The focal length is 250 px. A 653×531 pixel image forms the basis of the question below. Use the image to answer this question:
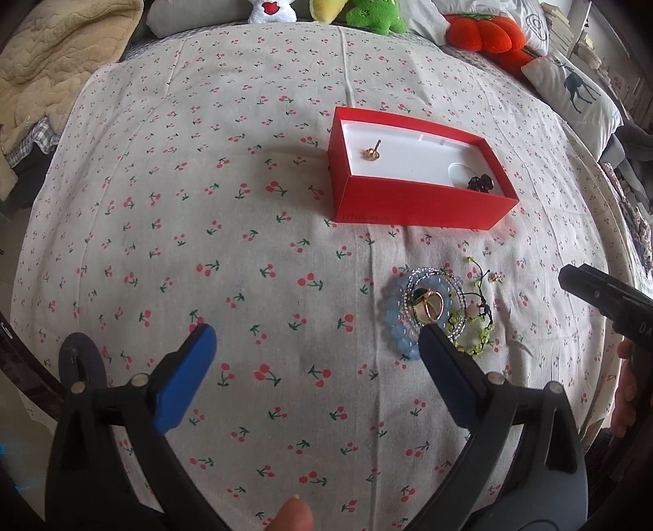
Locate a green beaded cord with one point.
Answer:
[483, 333]

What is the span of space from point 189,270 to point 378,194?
0.15 m

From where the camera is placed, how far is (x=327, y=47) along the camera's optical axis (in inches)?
12.39

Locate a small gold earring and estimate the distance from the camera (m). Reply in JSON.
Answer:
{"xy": [496, 278], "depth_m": 0.203}

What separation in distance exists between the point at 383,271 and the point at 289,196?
10.0 cm

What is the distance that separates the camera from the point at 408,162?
0.20 meters

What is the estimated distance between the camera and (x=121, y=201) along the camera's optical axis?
7.92 inches

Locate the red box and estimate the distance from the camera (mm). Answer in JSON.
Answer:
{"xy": [408, 204], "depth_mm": 188}

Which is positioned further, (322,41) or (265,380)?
(322,41)

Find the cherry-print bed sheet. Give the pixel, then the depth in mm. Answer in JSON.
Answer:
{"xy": [245, 253], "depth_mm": 188}

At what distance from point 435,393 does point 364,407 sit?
0.06 m

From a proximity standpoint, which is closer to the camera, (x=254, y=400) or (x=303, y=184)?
(x=254, y=400)

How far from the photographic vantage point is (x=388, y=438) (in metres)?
0.14

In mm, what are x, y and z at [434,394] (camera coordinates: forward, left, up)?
(152, -89, -102)

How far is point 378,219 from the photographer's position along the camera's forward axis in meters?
0.21

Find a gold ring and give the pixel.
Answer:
[428, 306]

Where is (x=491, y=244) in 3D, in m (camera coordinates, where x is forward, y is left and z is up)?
(0.214, -0.182, 0.013)

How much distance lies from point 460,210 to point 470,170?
0.06m

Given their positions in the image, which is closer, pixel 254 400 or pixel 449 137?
pixel 254 400

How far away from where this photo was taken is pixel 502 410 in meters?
0.05

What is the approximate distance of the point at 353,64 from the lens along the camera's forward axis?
316 mm

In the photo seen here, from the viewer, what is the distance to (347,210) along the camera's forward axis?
0.639 ft

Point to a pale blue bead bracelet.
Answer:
(398, 323)
